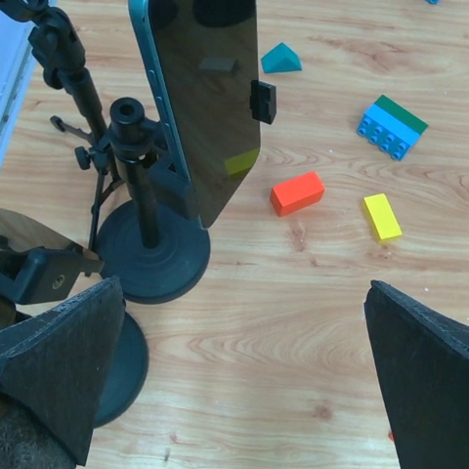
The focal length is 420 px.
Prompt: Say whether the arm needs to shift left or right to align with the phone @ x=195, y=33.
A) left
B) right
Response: A)

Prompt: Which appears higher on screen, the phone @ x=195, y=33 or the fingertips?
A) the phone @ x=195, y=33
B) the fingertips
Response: A)

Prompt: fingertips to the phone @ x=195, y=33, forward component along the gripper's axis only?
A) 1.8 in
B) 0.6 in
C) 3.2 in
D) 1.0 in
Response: C)

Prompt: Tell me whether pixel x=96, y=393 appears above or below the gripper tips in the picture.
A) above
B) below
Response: B)

